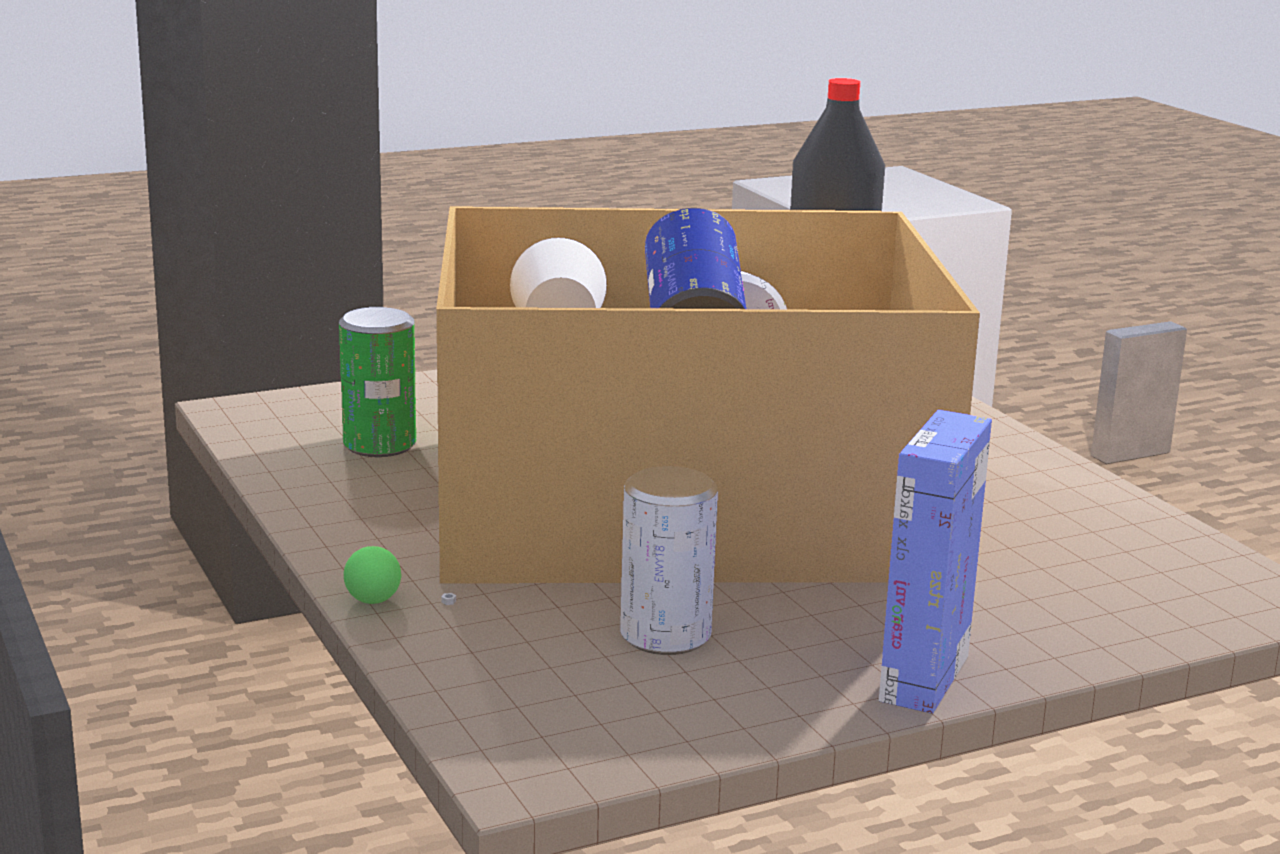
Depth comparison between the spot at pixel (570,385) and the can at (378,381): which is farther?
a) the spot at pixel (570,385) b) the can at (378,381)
b) the can at (378,381)
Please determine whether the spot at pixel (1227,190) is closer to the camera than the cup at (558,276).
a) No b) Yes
a) No
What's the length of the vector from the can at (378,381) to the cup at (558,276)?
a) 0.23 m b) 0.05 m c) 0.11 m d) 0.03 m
a) 0.23 m
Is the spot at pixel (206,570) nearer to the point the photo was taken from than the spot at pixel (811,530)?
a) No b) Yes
a) No
